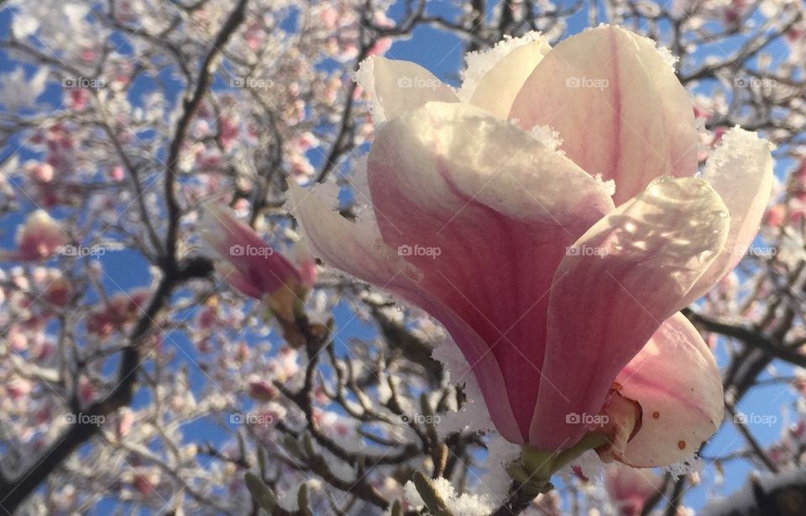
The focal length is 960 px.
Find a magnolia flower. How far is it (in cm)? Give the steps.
Location: (555, 234)
Opposite edges: (387, 60), (719, 423)
Span in the image = √((719 − 387)² + (423 − 60)²) = 492 px
Real span ≈ 10.7 cm
Distance from the camera = focal length × real span ÷ span in the image = 960 × 10.7 ÷ 492 = 20.9 cm
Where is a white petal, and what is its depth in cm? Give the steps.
Location: (400, 86)
Opposite edges: (355, 79), (456, 96)
Span in the image = √((456 − 355)² + (96 − 79)²) = 102 px
Real span ≈ 2.4 cm
Distance from the camera = focal length × real span ÷ span in the image = 960 × 2.4 ÷ 102 = 22.6 cm
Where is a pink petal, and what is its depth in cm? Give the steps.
Location: (484, 229)
Opposite edges: (433, 102), (526, 433)
Span in the image = √((526 − 433)² + (433 − 102)²) = 344 px
Real span ≈ 7.1 cm
Distance from the camera = focal length × real span ÷ span in the image = 960 × 7.1 ÷ 344 = 19.8 cm
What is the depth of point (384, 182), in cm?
19.9
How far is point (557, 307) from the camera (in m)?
0.20
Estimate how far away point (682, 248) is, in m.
0.19
